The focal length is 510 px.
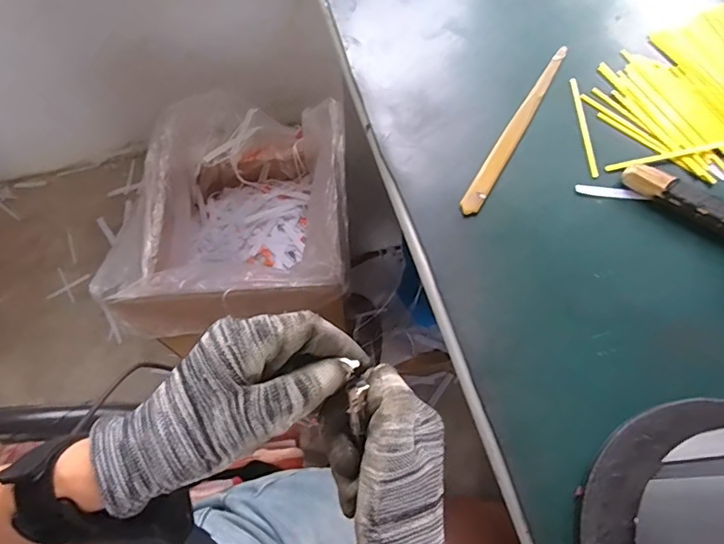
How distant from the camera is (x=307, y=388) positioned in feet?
0.871

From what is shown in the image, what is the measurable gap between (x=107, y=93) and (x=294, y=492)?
1.059 meters

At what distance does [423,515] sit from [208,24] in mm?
1192

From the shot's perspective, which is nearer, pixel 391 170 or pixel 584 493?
pixel 584 493

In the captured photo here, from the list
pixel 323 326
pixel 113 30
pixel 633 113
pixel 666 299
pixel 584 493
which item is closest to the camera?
pixel 323 326

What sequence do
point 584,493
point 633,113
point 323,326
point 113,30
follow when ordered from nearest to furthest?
point 323,326, point 584,493, point 633,113, point 113,30

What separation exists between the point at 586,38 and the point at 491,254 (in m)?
0.260

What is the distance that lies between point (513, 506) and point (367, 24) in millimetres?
453

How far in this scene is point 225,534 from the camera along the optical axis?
0.435 m

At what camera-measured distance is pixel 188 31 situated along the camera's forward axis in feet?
3.791

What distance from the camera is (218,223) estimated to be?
1.047 m

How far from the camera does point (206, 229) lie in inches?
41.05

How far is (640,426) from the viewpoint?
13.68 inches

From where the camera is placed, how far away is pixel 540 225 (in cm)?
42.3

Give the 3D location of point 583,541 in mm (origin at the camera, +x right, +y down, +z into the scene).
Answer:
(140, 169, 319)

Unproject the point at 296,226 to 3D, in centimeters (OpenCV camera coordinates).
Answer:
(-13.1, -9.3, 102.5)

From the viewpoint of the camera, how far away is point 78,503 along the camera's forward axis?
25.1cm

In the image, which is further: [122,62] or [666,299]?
[122,62]

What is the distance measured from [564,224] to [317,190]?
0.482 meters

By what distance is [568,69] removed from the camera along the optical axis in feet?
1.595

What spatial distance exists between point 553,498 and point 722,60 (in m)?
0.446

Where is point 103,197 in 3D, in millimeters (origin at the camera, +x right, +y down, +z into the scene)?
(-641, -185, 1260)

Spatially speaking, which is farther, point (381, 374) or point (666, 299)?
point (666, 299)
